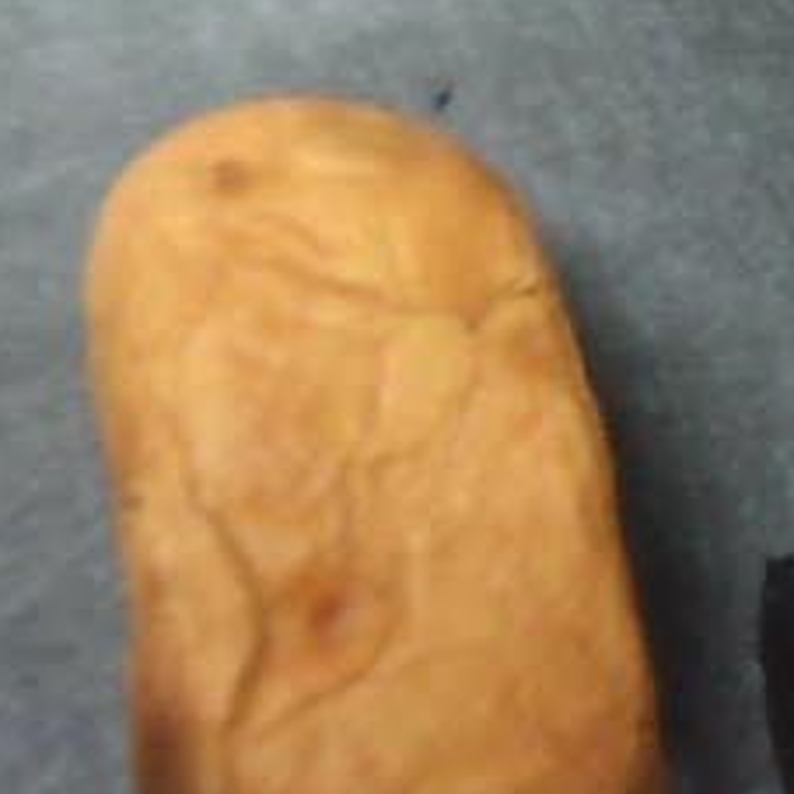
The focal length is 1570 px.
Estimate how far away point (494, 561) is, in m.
0.136
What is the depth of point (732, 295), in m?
0.194
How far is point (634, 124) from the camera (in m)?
0.204
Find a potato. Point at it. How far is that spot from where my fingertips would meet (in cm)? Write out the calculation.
Where the fingertips would meet: pixel (358, 619), depth ≈ 12.3 cm
Potato: pixel (383, 673), depth ≈ 13.1 cm
Ahead = object depth − fingertip depth = 13.1 − 12.3 = 0.8 cm
Right of the fingertips ≈ 0.2 cm
Down from the fingertips ≈ 0.6 cm
Total distance = √(ahead² + right² + down²) = √(0.8² + 0.2² + 0.6²) = 1.0 cm
